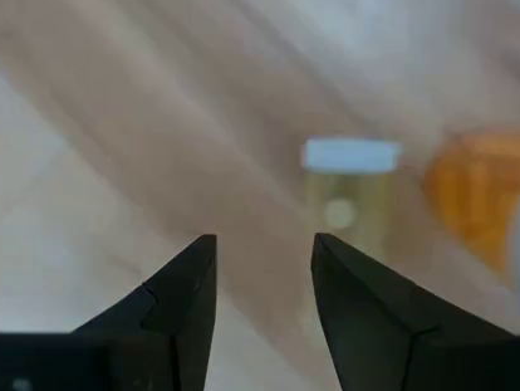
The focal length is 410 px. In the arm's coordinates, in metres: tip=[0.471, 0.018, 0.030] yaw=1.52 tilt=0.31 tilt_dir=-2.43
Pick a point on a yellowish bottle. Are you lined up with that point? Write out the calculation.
Yellowish bottle: at (349, 186)
Spot straight below the gripper: (277, 224)
Gap right in the image ≈ 0.023 m
Gap up in the image ≈ 0.014 m
Image right, in the arm's axes = (cos(yaw), sin(yaw)) = (cos(1.52), sin(1.52)) = (0.051, 0.999)
Image up, in the arm's axes = (-sin(yaw), cos(yaw)) = (-0.999, 0.051)
Move = gap right × image right + gap up × image up = 0.023 × (0.051, 0.999) + 0.014 × (-0.999, 0.051) = (-0.013, 0.024) m
Target = tip + move = (0.471, 0.018) + (-0.013, 0.024) = (0.458, 0.042) m
Distance to move = √((-0.013)² + 0.024²) = 0.027 m
Lined up (within 0.02 m)? 0.027 ≥ 0.02, so no
